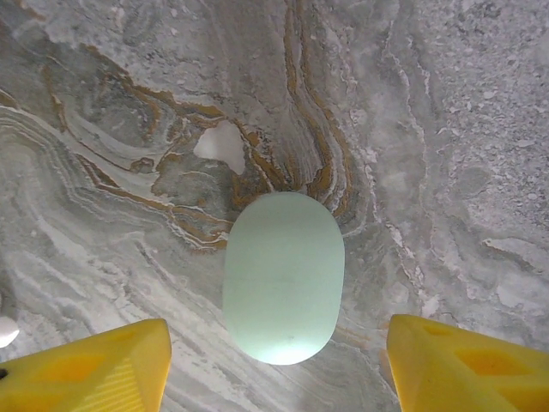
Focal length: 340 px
<question>What distance is the mint case near (283, 276) from the camera at, in meters?</question>
<answer>The depth of the mint case near (283, 276) is 0.107 m.</answer>
<question>What's the distance from my viewpoint to the point at (300, 125), in meters?</question>
<answer>The point at (300, 125) lies at roughly 0.130 m from the camera.</answer>
<question>Say the depth of the point at (340, 115). (in meters)</question>
<answer>The point at (340, 115) is at a depth of 0.128 m.</answer>
<question>The point at (194, 79) — depth, in meters?</question>
<answer>Measured from the camera, the point at (194, 79) is 0.130 m away.</answer>
<question>Any idea how far the mint case near (283, 276) is from the point at (110, 202), in meters?</question>
<answer>The straight-line distance between the mint case near (283, 276) and the point at (110, 202) is 0.081 m.</answer>
